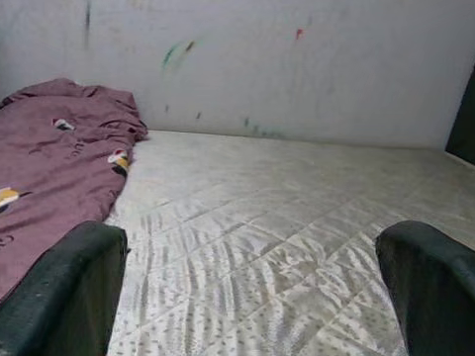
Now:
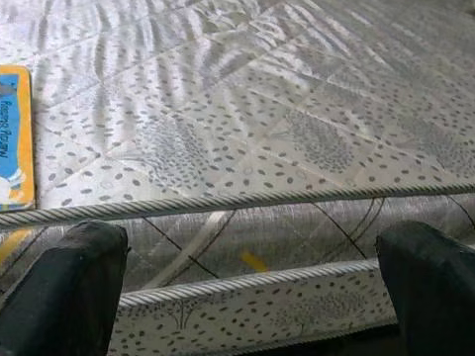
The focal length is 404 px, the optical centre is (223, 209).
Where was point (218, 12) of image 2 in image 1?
[288, 260]
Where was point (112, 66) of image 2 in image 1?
[199, 342]
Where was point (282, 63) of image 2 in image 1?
[348, 334]
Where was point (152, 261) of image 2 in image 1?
out of view
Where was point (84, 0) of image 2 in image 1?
[177, 254]
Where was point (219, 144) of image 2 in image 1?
out of view
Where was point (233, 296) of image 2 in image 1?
out of view
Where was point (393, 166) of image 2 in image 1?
out of view
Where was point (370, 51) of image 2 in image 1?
hidden
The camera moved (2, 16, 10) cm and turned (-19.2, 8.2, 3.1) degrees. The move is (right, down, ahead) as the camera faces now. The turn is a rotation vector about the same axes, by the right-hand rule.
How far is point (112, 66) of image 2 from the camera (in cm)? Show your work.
Same point in image 1: (199, 342)
Lens distortion: small
Corrected for the turn = (199, 342) rotated by (19.2, -8.2, -3.1) degrees = (146, 206)
Parallax in y = 206 − 66 = 140 px
Pixels from centre = 206 − 209 = -3 px
Depth = (focal length × move down − pixels from centre × move ahead) ÷ parallax = (404 × 16 − (-3) × 10) ÷ 140 = (6464 − (-30)) ÷ 140 = 6494 ÷ 140 = 46.4 cm
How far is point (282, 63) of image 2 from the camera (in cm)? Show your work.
Same point in image 1: (348, 334)
Lens distortion: small
Corrected for the turn = (348, 334) rotated by (19.2, -8.2, -3.1) degrees = (285, 188)
Parallax in y = 188 − 63 = 125 px
Pixels from centre = 188 − 209 = -21 px
Depth = (focal length × move down − pixels from centre × move ahead) ÷ parallax = (404 × 16 − (-21) × 10) ÷ 125 = (6464 − (-210)) ÷ 125 = 6674 ÷ 125 = 53.4 cm
